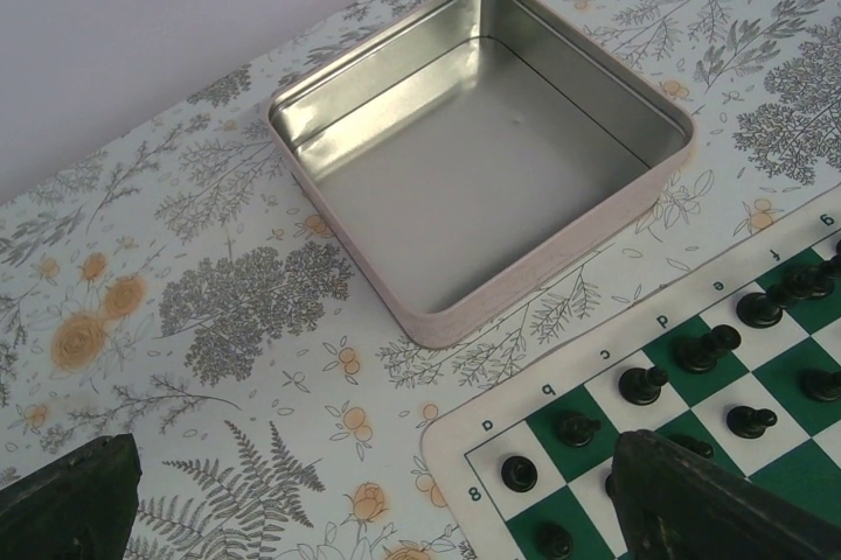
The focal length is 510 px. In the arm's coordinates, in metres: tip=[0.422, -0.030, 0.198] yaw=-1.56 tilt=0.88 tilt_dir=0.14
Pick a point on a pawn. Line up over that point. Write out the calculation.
Pawn: at (748, 420)
Where the gripper would land: (433, 494)
Error right in the picture ≈ 0.153 m
Error up in the picture ≈ 0.030 m
Picture right, in the arm's axes = (cos(yaw), sin(yaw)) = (cos(-1.56), sin(-1.56)) = (0.011, -1.000)
Picture up, in the arm's axes = (-sin(yaw), cos(yaw)) = (1.000, 0.011)
Move = error right × picture right + error up × picture up = 0.153 × (0.011, -1.000) + 0.030 × (1.000, 0.011) = (0.032, -0.153) m
Target = tip + move = (0.422, -0.030) + (0.032, -0.153) = (0.454, -0.183) m
Distance to move = √(0.032² + (-0.153)²) = 0.156 m
Already lined up (within 0.02 m)? 0.156 ≥ 0.02, so no
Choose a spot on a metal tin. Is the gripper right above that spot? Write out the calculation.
Metal tin: at (482, 145)
Where the gripper would land: (433, 494)
Error right in the picture ≈ 0.047 m
Error up in the picture ≈ 0.218 m
Picture right, in the arm's axes = (cos(yaw), sin(yaw)) = (cos(-1.56), sin(-1.56)) = (0.011, -1.000)
Picture up, in the arm's axes = (-sin(yaw), cos(yaw)) = (1.000, 0.011)
Move = error right × picture right + error up × picture up = 0.047 × (0.011, -1.000) + 0.218 × (1.000, 0.011) = (0.219, -0.045) m
Target = tip + move = (0.422, -0.030) + (0.219, -0.045) = (0.641, -0.075) m
Distance to move = √(0.219² + (-0.045)²) = 0.224 m
Lined up (within 0.02 m)? 0.224 ≥ 0.02, so no
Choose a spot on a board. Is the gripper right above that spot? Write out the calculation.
Board: at (796, 461)
Where the gripper would land: (433, 494)
Error right in the picture ≈ 0.172 m
Error up in the picture ≈ 0.012 m
Picture right, in the arm's axes = (cos(yaw), sin(yaw)) = (cos(-1.56), sin(-1.56)) = (0.011, -1.000)
Picture up, in the arm's axes = (-sin(yaw), cos(yaw)) = (1.000, 0.011)
Move = error right × picture right + error up × picture up = 0.172 × (0.011, -1.000) + 0.012 × (1.000, 0.011) = (0.014, -0.172) m
Target = tip + move = (0.422, -0.030) + (0.014, -0.172) = (0.436, -0.202) m
Distance to move = √(0.014² + (-0.172)²) = 0.173 m
Lined up (within 0.02 m)? 0.173 ≥ 0.02, so no
